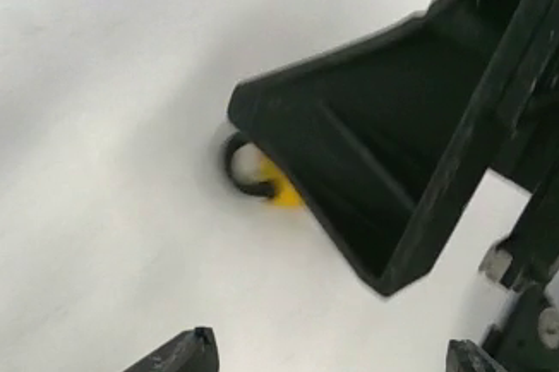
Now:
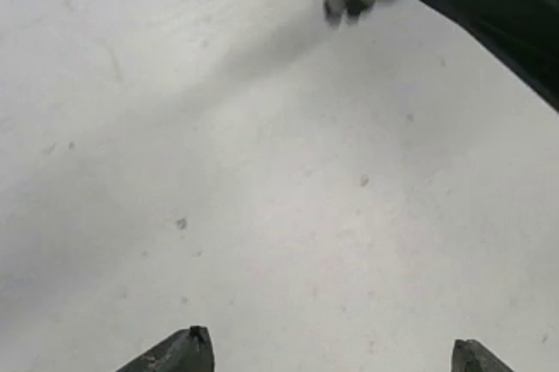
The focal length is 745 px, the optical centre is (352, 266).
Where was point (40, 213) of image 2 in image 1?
out of view
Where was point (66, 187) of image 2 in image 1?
out of view
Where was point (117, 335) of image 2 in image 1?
out of view
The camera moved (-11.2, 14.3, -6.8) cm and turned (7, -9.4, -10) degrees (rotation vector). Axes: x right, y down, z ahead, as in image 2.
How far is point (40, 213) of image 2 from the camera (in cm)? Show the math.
In image 1: out of view, so can't triangulate
Depth ≈ 27.5 cm
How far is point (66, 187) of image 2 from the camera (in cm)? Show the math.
In image 1: out of view, so can't triangulate
Depth ≈ 28.0 cm
